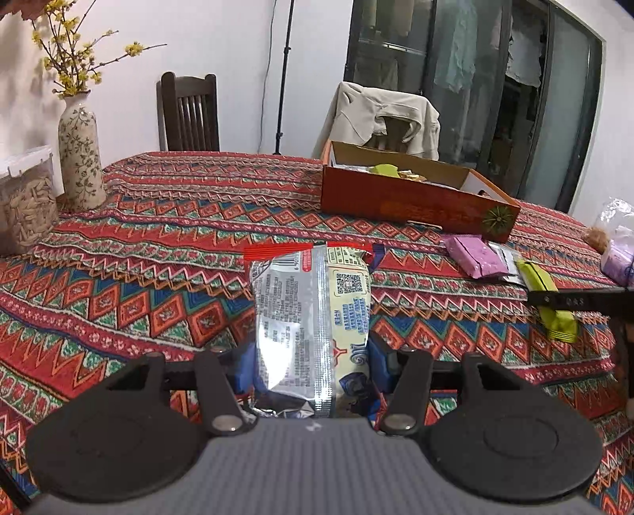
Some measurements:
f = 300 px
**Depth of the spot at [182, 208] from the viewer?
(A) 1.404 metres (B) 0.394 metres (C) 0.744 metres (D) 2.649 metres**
B

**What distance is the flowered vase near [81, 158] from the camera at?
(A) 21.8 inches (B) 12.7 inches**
B

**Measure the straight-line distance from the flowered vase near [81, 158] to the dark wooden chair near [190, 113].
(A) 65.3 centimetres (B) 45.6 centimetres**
A

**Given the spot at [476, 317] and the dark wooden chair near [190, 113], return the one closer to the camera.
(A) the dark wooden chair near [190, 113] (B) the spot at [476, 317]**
B

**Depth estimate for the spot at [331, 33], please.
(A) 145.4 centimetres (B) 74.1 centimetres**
A

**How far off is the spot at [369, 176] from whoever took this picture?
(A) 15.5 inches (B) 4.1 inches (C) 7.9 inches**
A

